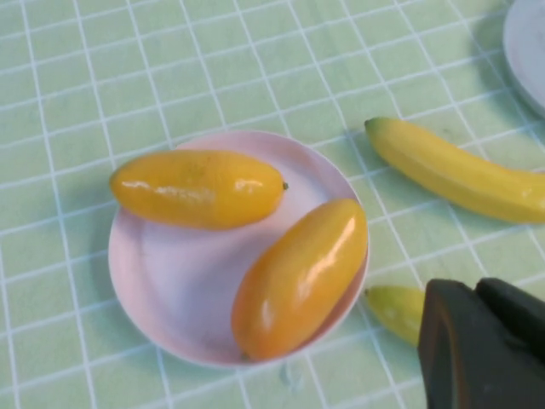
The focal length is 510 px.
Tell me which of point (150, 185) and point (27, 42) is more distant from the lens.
point (27, 42)

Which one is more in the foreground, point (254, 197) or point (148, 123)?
point (254, 197)

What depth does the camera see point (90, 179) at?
41.8 centimetres

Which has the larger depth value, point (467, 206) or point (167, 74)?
point (167, 74)

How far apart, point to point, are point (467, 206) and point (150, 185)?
22.6 centimetres

